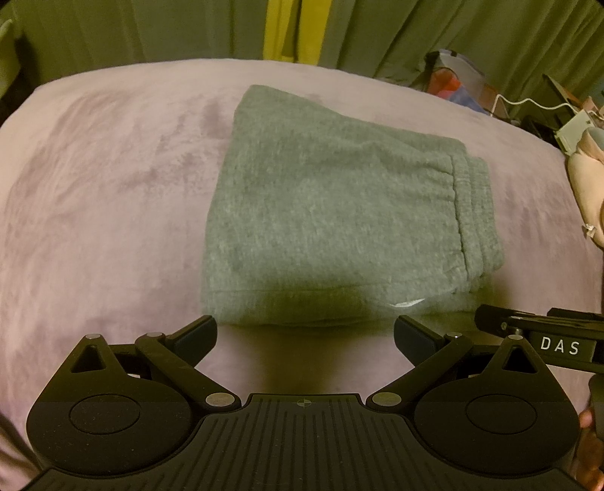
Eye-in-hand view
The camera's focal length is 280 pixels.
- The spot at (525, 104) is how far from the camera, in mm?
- About 804 mm.
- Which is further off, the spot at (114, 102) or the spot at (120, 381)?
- The spot at (114, 102).
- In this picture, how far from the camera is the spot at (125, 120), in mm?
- About 321 mm.
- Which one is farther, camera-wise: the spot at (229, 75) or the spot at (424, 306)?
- The spot at (229, 75).
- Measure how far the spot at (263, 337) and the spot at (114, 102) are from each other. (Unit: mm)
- About 429 mm.
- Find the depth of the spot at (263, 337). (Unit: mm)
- About 255 mm.
